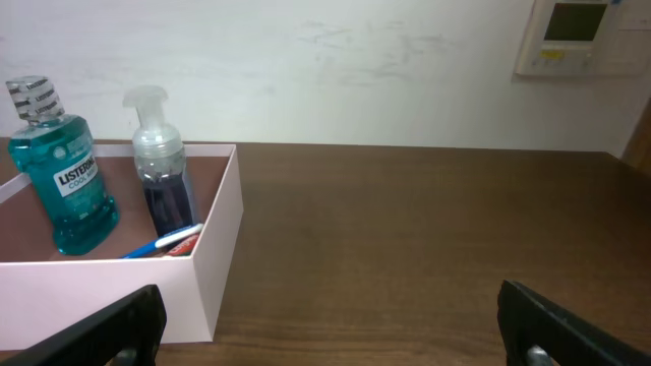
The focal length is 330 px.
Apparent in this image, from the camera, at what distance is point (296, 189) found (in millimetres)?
484

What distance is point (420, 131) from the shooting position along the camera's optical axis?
2.052 ft

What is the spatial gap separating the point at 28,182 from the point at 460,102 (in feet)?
2.036

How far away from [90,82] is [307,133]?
1.299 feet

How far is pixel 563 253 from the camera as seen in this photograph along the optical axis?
1.228 feet

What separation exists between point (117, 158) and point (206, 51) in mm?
263

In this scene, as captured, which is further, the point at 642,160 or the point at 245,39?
the point at 642,160

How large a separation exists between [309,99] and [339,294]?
38.2cm

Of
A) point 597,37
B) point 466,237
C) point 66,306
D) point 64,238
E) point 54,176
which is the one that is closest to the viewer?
point 66,306

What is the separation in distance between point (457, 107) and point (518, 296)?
0.576 metres

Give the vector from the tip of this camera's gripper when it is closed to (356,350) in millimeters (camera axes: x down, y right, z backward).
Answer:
(101, 28, -171)

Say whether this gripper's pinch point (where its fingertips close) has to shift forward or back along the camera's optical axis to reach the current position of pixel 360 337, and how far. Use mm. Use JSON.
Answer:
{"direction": "forward", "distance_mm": 182}

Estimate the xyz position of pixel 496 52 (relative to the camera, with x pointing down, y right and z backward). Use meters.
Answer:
(-0.219, 0.294, -0.553)

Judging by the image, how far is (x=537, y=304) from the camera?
0.254ft

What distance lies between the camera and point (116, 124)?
0.617m

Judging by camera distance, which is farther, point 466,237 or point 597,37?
point 597,37

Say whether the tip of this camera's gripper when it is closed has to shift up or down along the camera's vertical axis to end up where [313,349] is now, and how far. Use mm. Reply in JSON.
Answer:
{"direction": "down", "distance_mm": 101}

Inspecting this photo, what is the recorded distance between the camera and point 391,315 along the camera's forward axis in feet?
0.972

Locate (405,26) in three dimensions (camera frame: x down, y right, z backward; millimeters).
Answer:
(-253, 135, -535)

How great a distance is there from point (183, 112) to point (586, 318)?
63.7cm

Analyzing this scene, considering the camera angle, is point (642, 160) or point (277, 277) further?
point (642, 160)

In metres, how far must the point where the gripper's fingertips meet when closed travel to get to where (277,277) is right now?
0.250

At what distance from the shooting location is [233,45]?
1.806 ft

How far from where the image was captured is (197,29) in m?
0.539

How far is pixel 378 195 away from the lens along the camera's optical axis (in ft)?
1.559

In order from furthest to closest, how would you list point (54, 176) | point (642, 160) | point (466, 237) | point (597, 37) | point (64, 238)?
point (642, 160), point (597, 37), point (466, 237), point (64, 238), point (54, 176)

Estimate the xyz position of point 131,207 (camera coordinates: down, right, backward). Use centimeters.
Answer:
(3.3, -23.9, -41.1)
